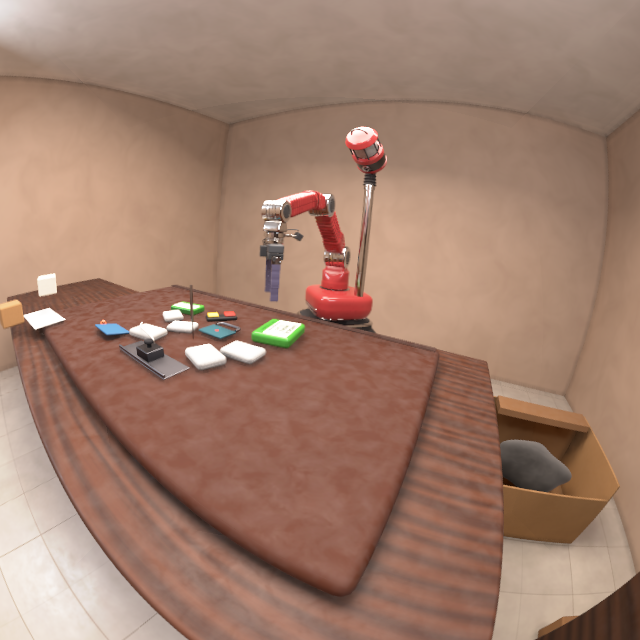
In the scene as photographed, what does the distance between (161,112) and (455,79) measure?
10.037ft

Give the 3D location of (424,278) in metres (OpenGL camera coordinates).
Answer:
(1.012, 0.402, -2.604)

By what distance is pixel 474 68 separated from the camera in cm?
134.1

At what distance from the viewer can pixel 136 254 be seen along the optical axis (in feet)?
8.700

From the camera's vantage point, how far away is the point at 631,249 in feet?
3.910

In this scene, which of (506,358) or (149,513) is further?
(506,358)

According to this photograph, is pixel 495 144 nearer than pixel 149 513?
No

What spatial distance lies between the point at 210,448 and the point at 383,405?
0.401 meters

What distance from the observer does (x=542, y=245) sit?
1.982m

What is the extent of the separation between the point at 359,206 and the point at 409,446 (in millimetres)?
2645

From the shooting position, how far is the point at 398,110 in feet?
7.445

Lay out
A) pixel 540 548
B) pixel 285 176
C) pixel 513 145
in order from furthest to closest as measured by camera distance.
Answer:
pixel 285 176 > pixel 513 145 > pixel 540 548

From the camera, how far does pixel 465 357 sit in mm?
1089

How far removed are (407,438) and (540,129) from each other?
9.903ft

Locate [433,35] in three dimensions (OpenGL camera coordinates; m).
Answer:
(0.764, 1.914, -1.104)

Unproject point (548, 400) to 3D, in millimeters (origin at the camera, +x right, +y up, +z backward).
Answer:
(2205, -777, -2040)

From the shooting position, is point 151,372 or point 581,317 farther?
point 581,317

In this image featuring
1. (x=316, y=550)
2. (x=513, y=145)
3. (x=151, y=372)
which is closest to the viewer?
(x=316, y=550)

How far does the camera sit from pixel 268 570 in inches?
10.94

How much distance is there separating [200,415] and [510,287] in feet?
8.800

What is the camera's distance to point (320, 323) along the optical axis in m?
1.193

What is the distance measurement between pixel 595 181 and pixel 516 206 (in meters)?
0.970

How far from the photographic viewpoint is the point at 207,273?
146.04 inches
